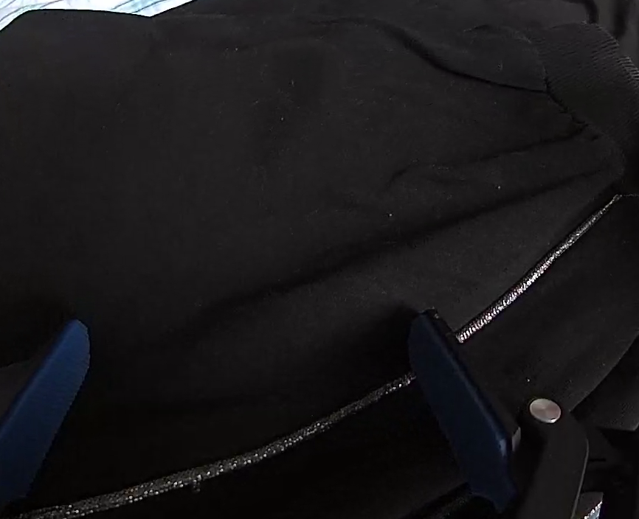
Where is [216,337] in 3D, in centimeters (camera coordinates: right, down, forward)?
(-2.5, 2.0, 11.1)

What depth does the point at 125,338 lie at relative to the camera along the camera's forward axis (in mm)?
108

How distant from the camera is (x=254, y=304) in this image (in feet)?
0.38

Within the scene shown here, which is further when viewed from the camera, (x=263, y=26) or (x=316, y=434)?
(x=263, y=26)

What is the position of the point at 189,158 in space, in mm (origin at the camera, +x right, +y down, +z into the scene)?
(-36, -28, 122)

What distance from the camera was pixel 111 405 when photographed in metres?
0.10

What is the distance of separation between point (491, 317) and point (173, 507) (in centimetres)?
9.9

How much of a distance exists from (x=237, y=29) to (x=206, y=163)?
59 mm

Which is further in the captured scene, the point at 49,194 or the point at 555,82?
the point at 555,82

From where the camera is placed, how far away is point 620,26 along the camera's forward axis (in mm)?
198

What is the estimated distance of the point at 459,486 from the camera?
0.10 metres

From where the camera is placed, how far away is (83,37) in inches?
5.10

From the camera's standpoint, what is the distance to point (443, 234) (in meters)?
0.13

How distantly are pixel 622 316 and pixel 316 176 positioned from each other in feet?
0.38

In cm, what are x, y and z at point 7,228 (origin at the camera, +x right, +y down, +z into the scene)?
(-8.9, -0.6, 10.9)

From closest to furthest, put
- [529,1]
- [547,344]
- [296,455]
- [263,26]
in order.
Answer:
[296,455], [547,344], [263,26], [529,1]

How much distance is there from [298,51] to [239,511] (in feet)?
0.45

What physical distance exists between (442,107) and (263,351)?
101 millimetres

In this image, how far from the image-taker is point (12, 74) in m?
0.12

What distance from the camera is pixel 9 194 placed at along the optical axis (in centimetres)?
11.2

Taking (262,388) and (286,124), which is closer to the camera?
(262,388)

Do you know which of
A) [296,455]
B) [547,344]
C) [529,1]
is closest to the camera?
[296,455]
